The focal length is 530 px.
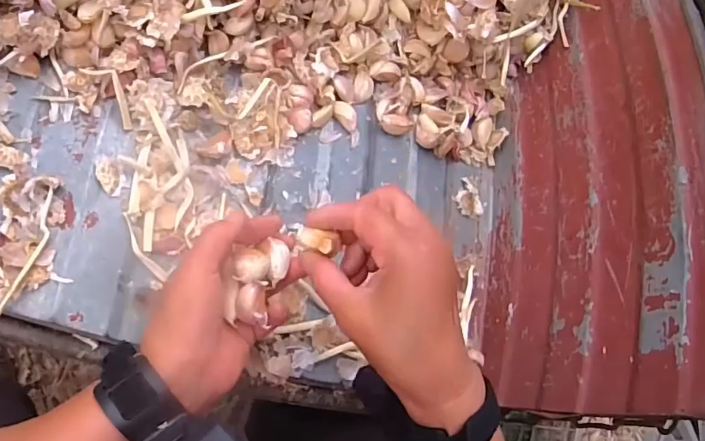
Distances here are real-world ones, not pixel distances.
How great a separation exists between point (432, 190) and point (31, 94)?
14.48 inches

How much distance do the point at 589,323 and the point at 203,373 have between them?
1.025ft

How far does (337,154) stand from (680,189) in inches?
11.80

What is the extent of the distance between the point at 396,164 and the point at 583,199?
18.2cm

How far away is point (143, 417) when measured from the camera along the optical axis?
246 millimetres

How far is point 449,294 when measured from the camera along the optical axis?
281mm

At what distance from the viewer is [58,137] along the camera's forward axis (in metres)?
0.333

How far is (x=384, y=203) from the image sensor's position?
30.3 centimetres

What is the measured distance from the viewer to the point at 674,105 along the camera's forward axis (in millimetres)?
375

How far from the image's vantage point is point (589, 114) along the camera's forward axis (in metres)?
0.464

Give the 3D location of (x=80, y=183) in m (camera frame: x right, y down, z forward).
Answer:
(-0.189, -0.026, 0.333)

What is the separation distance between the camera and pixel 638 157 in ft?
1.316

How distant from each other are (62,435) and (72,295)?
0.113 m

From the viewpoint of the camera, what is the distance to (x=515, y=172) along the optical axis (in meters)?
0.532

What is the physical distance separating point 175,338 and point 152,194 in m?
0.126

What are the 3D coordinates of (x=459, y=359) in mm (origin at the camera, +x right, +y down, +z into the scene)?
(63, 75, 284)

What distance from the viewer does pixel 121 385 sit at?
0.250 metres

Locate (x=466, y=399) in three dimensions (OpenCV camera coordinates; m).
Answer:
(0.069, 0.098, 0.280)
